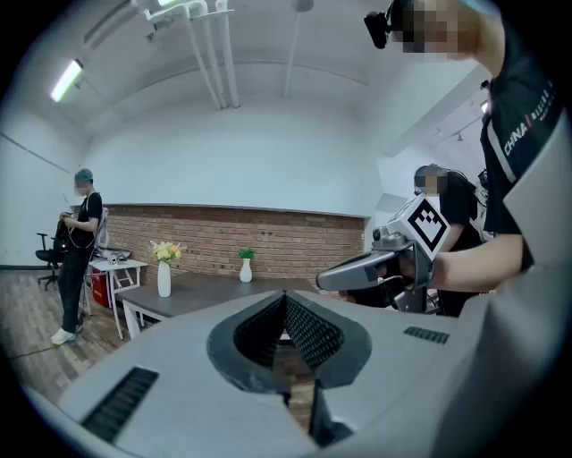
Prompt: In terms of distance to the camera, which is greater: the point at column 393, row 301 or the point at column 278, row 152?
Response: the point at column 278, row 152

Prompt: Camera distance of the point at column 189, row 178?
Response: about 121 cm

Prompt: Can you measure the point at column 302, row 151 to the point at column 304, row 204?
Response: about 63 cm

